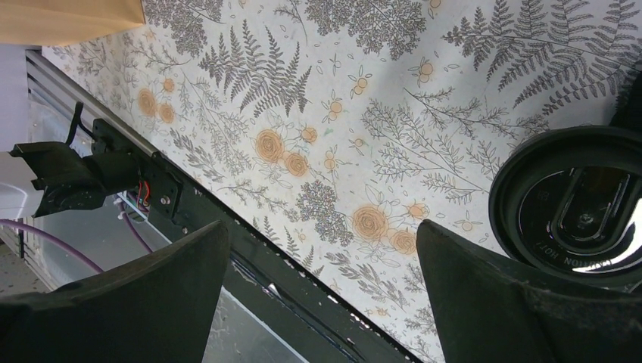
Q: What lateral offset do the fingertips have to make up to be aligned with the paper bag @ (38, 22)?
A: Left 32.7cm
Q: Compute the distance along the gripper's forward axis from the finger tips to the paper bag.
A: 30.1cm
